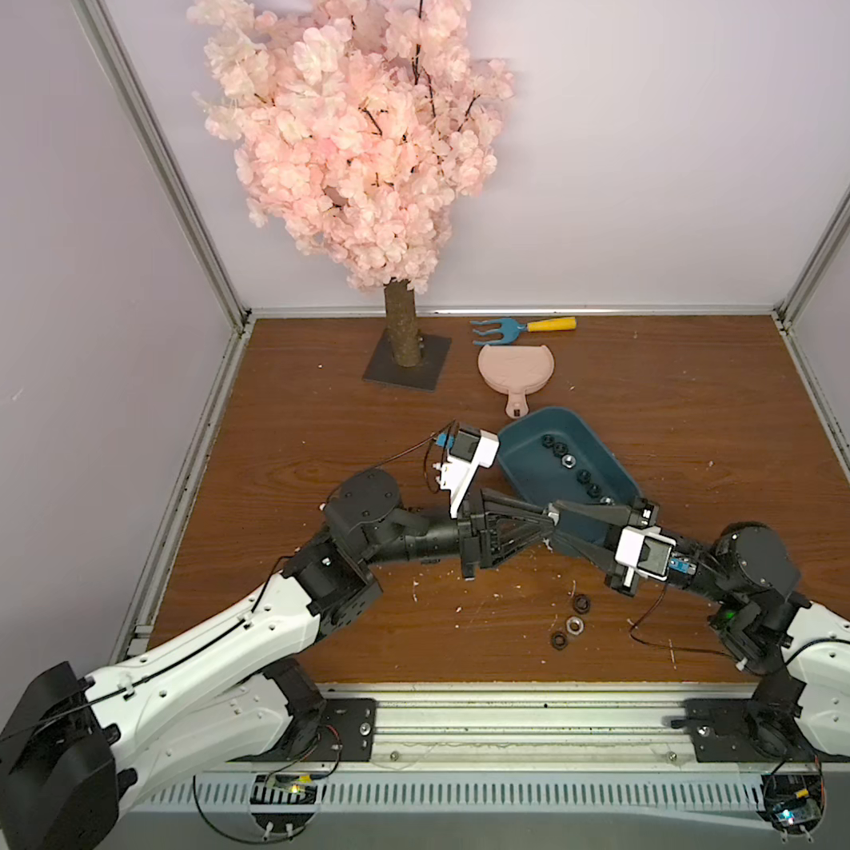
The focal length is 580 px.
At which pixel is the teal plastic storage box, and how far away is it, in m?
(548, 449), 1.015 m
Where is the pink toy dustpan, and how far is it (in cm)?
(516, 372), 113.3 cm
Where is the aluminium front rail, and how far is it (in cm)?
(425, 729), 76.7 cm
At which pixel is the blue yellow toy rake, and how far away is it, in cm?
(507, 332), 118.4 cm
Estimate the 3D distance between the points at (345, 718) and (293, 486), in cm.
37.5
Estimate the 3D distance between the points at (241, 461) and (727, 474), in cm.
84.3
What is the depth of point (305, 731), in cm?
66.0
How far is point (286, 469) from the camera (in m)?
1.008
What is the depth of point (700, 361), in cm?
115.5
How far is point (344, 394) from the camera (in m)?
1.116
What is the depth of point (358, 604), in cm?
57.2
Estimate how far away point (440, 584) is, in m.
0.875
